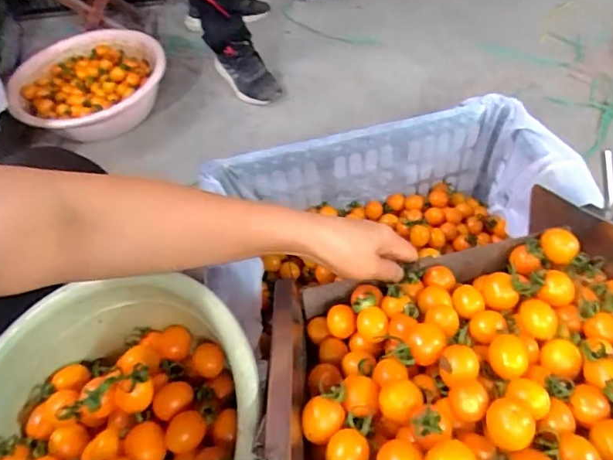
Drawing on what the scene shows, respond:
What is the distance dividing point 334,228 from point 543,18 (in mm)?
1169

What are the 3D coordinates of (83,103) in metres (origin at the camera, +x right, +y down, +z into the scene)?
(-0.521, -0.301, 1.158)

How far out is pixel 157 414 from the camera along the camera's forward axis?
0.421 metres

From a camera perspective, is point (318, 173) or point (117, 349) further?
point (318, 173)

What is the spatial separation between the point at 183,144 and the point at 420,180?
2.206 feet

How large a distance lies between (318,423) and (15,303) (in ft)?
0.908

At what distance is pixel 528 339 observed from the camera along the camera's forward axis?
406 millimetres

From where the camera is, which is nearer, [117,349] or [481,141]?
[117,349]

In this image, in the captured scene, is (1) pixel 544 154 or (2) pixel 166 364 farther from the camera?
(1) pixel 544 154

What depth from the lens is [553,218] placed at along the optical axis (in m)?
0.512

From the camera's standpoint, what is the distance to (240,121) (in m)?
1.236

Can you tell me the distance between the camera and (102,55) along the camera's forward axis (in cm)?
127.3

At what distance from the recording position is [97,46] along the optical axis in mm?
1282

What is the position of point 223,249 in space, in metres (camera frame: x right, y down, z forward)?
(-0.065, 0.014, 0.391)

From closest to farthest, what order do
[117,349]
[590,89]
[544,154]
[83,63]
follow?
1. [117,349]
2. [544,154]
3. [590,89]
4. [83,63]

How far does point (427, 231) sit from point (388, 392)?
16.90 inches

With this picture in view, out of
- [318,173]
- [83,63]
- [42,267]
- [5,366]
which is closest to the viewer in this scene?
[42,267]

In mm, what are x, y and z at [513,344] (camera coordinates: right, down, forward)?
(168, 91, 389)

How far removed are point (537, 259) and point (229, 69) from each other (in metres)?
0.981

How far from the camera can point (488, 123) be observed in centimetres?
74.0

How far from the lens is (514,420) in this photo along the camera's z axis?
32.6 centimetres

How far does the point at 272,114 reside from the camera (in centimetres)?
124.0

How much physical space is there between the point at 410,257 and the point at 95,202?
278mm
